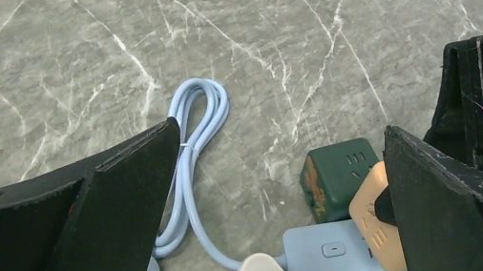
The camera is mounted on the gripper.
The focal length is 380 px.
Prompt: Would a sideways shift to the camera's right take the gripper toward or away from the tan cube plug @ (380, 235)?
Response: toward

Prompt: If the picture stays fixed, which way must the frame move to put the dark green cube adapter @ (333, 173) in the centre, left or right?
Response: right

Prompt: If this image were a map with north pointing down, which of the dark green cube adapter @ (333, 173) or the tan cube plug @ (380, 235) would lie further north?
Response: the tan cube plug

